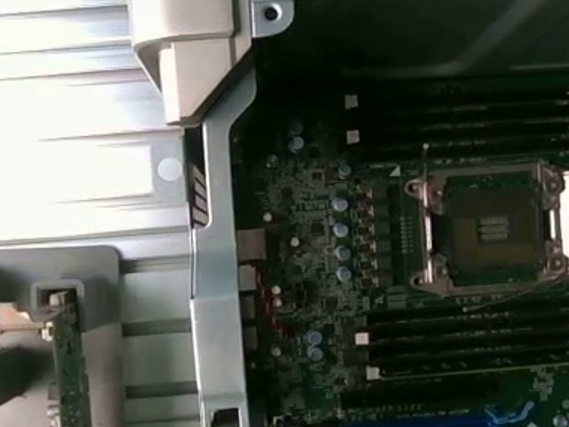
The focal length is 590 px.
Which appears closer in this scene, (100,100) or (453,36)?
(453,36)

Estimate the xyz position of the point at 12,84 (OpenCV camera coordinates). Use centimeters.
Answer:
(-17.0, -8.0, 37.1)

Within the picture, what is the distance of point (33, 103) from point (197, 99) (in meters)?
0.21

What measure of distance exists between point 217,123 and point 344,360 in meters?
0.19

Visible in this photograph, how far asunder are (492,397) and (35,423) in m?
0.28

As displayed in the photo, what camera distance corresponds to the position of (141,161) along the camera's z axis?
14.56 inches

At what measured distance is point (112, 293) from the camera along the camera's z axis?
36.2 cm

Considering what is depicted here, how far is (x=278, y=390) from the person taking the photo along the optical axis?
0.34 metres

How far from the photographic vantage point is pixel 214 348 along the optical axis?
0.20 m

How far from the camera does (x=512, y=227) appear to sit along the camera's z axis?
13.90 inches

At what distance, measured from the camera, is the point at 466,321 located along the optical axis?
1.143 ft

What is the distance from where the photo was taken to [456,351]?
346mm

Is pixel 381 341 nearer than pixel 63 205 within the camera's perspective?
Yes

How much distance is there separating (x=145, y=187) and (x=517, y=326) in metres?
0.24

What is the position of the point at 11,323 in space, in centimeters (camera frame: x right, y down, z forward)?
(-11.4, 4.6, 24.0)

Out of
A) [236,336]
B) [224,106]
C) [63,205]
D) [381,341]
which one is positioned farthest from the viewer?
[63,205]

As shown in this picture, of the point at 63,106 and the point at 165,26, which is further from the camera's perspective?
the point at 63,106

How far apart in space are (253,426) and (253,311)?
0.424 feet

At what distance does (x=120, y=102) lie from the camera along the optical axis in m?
0.37

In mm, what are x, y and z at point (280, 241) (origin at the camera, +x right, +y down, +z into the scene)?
(-3, 17, 349)

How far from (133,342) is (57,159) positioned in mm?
125

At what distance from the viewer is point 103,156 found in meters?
0.37

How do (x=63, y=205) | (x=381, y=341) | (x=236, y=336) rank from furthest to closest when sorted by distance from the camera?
(x=63, y=205) > (x=381, y=341) > (x=236, y=336)
